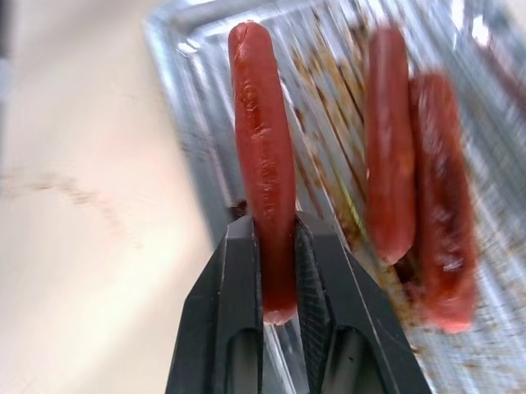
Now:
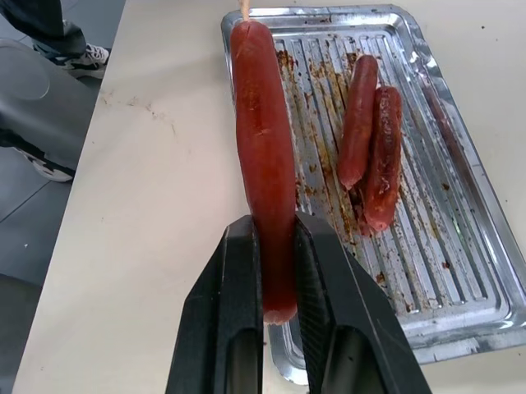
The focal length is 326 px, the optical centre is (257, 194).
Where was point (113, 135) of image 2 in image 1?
[28, 239]
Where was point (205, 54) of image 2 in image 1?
[139, 80]
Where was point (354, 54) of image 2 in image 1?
[362, 27]
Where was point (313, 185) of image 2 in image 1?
hidden
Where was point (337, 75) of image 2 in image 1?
[341, 68]
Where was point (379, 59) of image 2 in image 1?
[403, 26]
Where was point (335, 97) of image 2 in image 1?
[344, 104]
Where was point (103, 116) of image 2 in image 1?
[9, 214]
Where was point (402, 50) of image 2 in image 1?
[437, 2]
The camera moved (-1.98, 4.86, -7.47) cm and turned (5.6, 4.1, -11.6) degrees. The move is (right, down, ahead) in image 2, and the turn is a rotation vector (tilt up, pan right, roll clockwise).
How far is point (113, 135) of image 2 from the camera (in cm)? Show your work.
Same point in image 1: (28, 239)
Lens distortion: small
Corrected for the turn = (28, 239) rotated by (-5.6, -4.1, 11.6) degrees = (-20, 222)
Shift in x = -20 - 113 = -133 px
Pixels from centre = -20 - 257 = -277 px
Depth = (focal length * move right - pixels from centre * move ahead) / shift = (326 * (-1.98) - (-277) * (-7.47)) / (-133) = (-645.48 - 2069.19) / (-133) = -2714.67 / (-133) = 20.4 cm
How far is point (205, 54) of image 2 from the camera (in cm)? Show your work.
Same point in image 1: (139, 80)
Lens distortion: small
Corrected for the turn = (139, 80) rotated by (-5.6, -4.1, 11.6) degrees = (139, 89)
Shift in x = 139 - 205 = -66 px
Pixels from centre = 139 - 257 = -118 px
Depth = (focal length * move right - pixels from centre * move ahead) / shift = (326 * (-1.98) - (-118) * (-7.47)) / (-66) = (-645.48 - 881.46) / (-66) = -1526.94 / (-66) = 23.1 cm
